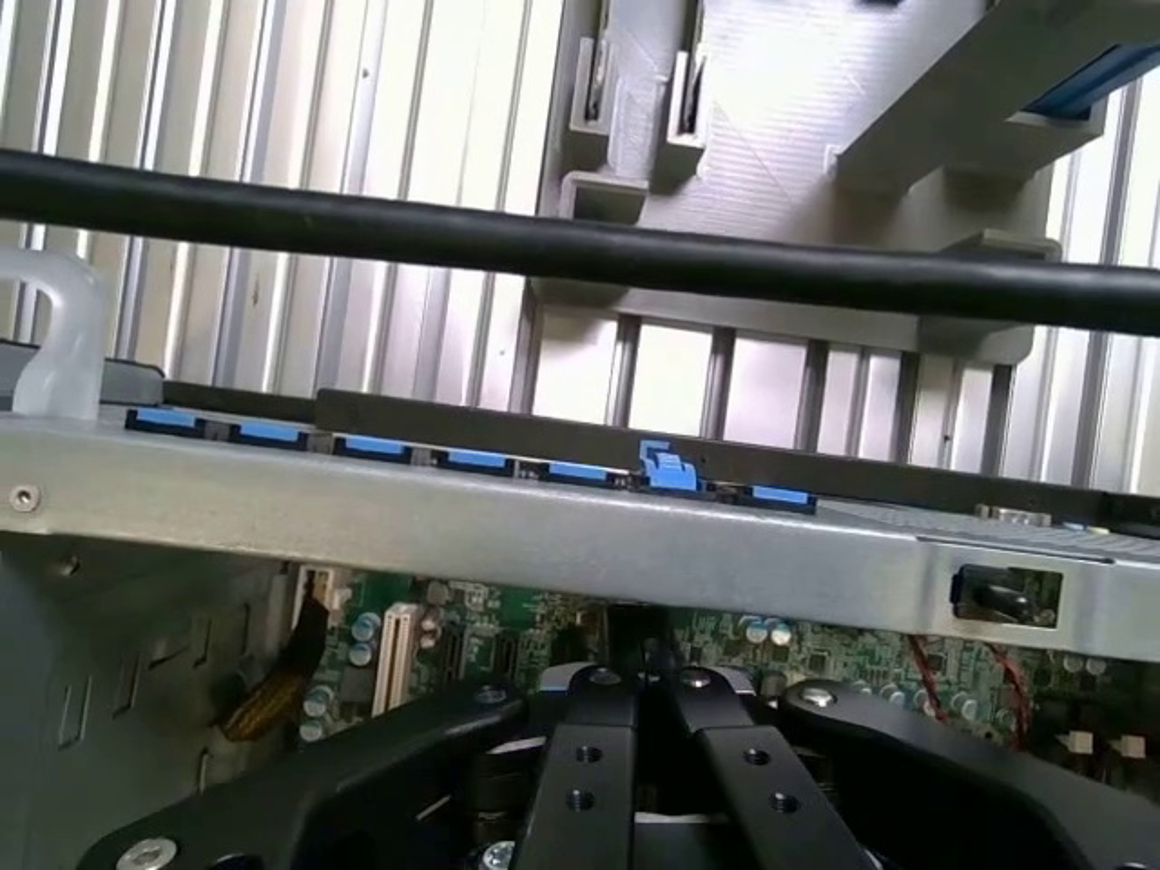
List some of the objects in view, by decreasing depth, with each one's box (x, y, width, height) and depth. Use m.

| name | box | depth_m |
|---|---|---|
| red wire | [986, 643, 44, 106] | 0.276 |
| green circuit board | [299, 573, 861, 177] | 0.265 |
| blue plastic clip | [640, 440, 60, 53] | 0.152 |
| blue plastic clip | [749, 486, 65, 22] | 0.143 |
| blue plastic clip | [547, 462, 62, 20] | 0.142 |
| white plastic hook | [0, 248, 107, 172] | 0.142 |
| blue plastic clip | [446, 450, 62, 19] | 0.142 |
| blue plastic clip | [341, 435, 67, 22] | 0.140 |
| blue plastic clip | [237, 420, 66, 24] | 0.139 |
| blue plastic clip | [134, 408, 64, 22] | 0.138 |

